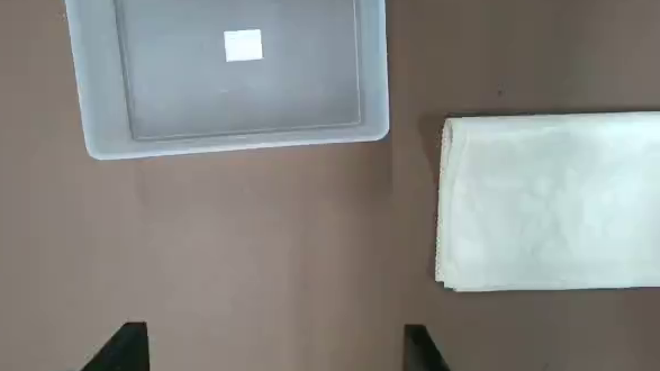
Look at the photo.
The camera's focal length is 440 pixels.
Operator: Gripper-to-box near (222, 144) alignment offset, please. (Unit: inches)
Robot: 3.3 inches to the left; 2.3 inches up
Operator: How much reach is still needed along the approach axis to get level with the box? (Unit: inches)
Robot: 13.0 inches
